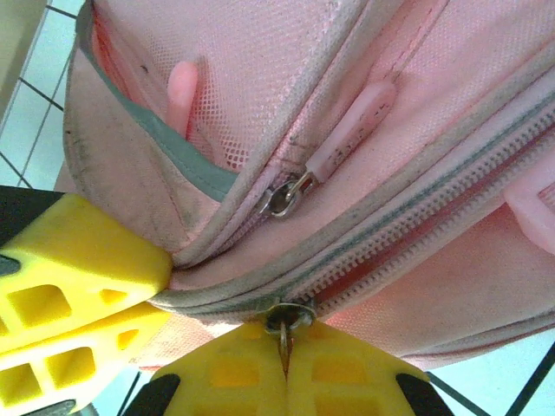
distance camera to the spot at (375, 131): 3.4 inches
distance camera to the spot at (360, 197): 3.2 inches
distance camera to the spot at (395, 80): 3.4 inches
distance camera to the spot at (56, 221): 3.4 inches
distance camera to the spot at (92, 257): 3.3 inches
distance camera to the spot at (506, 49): 2.9 inches
